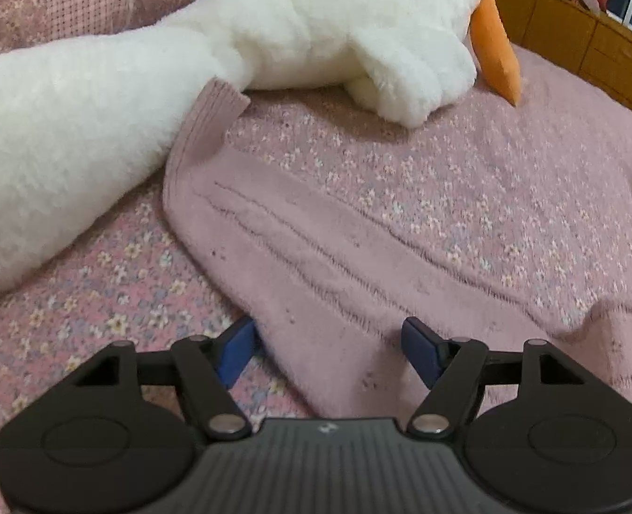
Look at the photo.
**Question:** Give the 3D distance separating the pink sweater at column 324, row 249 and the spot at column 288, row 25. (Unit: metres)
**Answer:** ~0.198 metres

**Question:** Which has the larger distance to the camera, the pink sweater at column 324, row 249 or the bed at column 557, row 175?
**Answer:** The bed

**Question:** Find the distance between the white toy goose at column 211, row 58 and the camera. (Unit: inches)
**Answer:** ~8.3 inches

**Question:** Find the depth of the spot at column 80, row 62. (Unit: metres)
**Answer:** ~0.127 metres

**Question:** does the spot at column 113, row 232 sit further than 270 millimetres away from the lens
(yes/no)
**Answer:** No

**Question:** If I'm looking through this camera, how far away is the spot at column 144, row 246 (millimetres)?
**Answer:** ~184 millimetres

